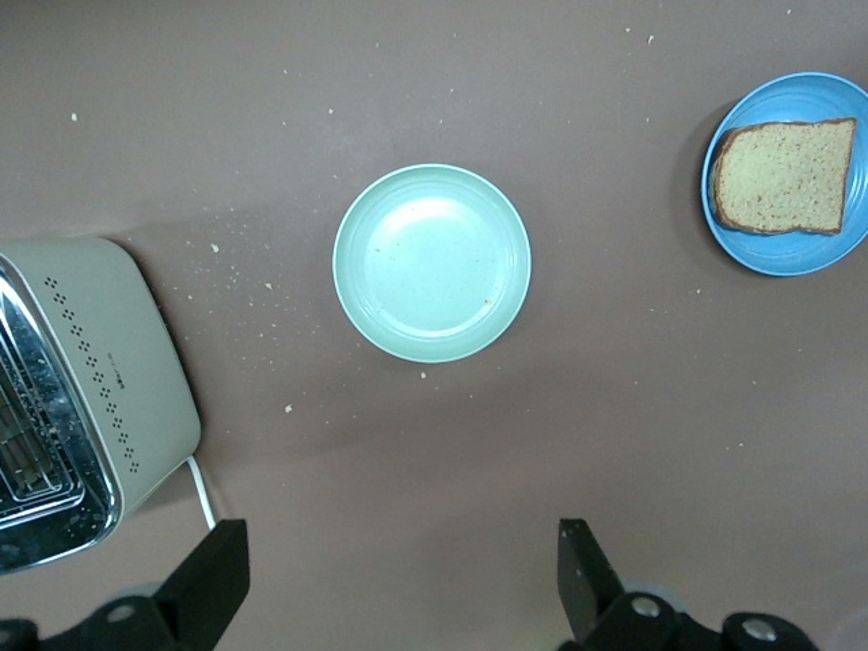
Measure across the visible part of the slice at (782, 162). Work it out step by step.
Physical size: about 10.7 cm
Edges: (781, 233), (783, 123)
Size in the image = sqrt((783 - 781)^2 + (233 - 123)^2) = 110 px
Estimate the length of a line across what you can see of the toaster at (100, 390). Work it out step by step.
Physical size: about 26.9 cm
Edges: (100, 239), (100, 541)
Size in the image = 541 - 239 = 302 px
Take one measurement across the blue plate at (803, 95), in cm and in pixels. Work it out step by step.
Physical size: about 19.7 cm
Edges: (784, 76), (784, 275)
Size in the image = 275 - 76 = 199 px
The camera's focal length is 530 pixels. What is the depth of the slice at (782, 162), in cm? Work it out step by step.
Distance from the camera = focal length * physical size / size in the image = 530 * 10.7 / 110 = 51.6 cm
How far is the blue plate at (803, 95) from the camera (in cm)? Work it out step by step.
Distance from the camera = focal length * physical size / size in the image = 530 * 19.7 / 199 = 52.5 cm
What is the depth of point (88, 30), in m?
0.492
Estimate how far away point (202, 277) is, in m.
0.540
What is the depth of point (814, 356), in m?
0.588
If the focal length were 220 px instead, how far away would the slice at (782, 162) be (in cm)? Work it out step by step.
Distance from the camera = focal length * physical size / size in the image = 220 * 10.7 / 110 = 21.4 cm
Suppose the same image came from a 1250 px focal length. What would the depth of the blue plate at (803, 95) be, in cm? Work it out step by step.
Distance from the camera = focal length * physical size / size in the image = 1250 * 19.7 / 199 = 123.7 cm
